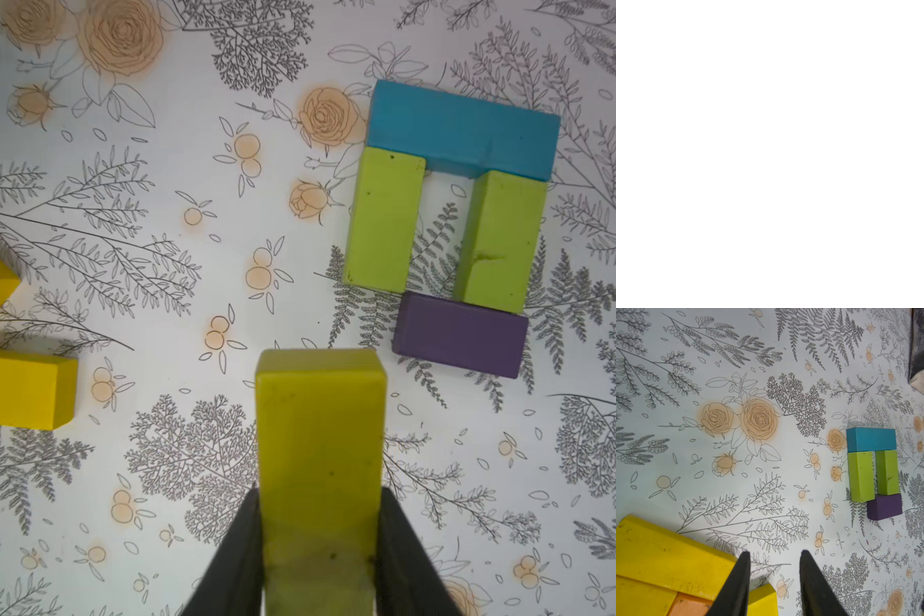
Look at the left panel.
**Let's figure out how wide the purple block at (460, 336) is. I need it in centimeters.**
2.9

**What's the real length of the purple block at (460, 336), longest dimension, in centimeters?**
6.3

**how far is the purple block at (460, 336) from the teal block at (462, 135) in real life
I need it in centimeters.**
8.8

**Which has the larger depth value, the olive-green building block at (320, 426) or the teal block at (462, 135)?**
teal block

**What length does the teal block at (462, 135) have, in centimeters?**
8.9

